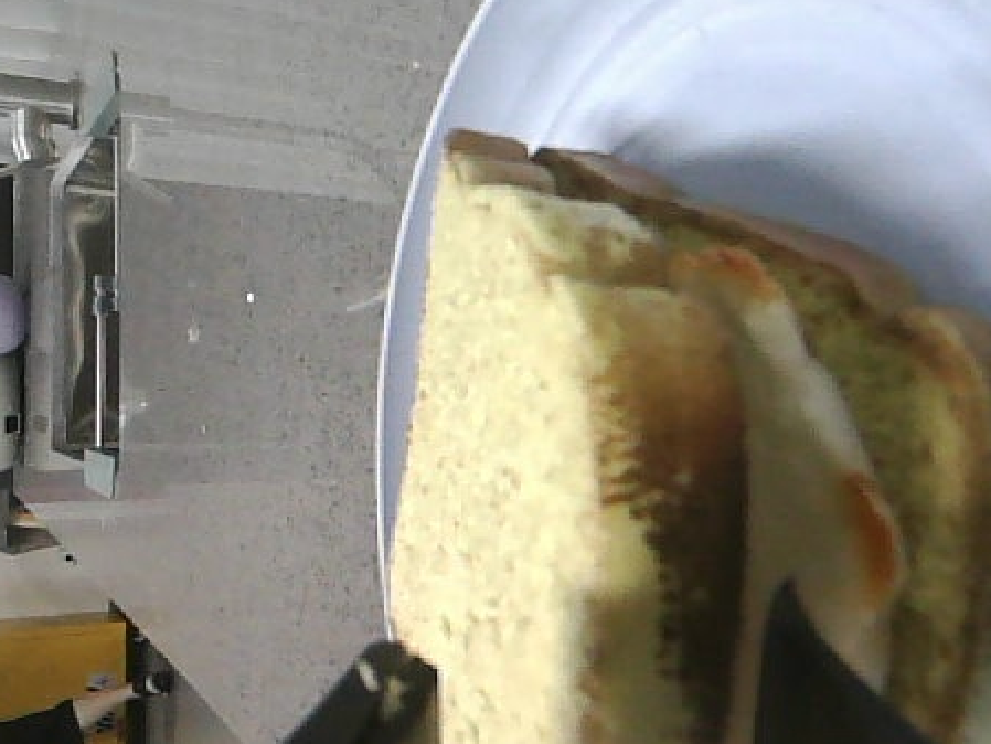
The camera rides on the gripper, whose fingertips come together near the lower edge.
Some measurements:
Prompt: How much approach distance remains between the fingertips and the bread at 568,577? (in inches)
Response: 0.5

